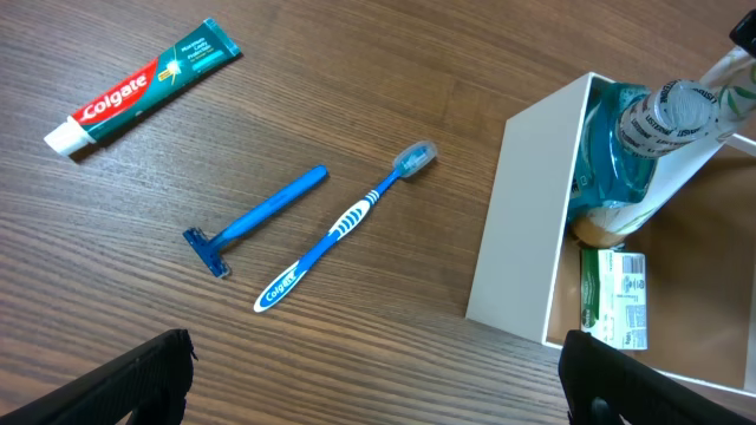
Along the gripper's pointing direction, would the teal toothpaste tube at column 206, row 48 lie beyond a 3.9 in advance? Yes
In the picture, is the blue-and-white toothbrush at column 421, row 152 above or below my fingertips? Above
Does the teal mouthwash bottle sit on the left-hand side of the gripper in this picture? No
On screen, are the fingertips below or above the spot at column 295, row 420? Above
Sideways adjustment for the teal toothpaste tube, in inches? Left 5.1 in
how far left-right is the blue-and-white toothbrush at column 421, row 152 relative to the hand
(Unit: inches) Right 1.4 in
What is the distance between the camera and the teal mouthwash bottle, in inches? 8.0 in
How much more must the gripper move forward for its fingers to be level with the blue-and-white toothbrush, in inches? 9.0 in
